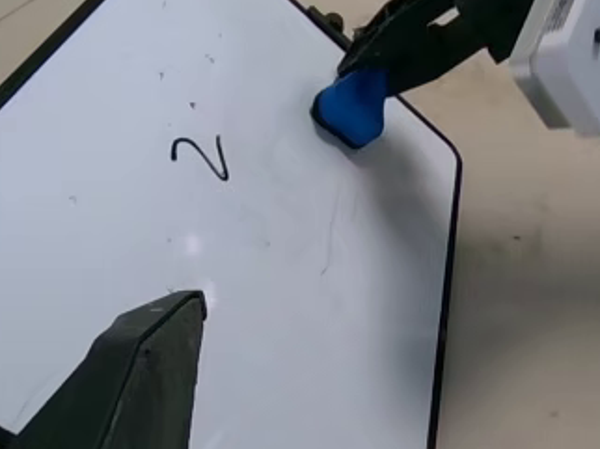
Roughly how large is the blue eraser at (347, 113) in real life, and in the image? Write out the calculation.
True span ~ 3.1 cm
Endpoints: (345, 141), (352, 73)
Apparent span = sqrt((352 - 345)**2 + (141 - 73)**2) = 68 px
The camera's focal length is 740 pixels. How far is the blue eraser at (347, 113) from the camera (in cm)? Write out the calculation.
Depth = focal length * true span / apparent span = 740 * 3.1 / 68 = 33.7 cm
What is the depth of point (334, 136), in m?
0.348
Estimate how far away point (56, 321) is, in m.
0.202
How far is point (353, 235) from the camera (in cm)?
32.1
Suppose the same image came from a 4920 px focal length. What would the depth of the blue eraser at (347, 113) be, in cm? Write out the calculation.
Depth = focal length * true span / apparent span = 4920 * 3.1 / 68 = 224.3 cm
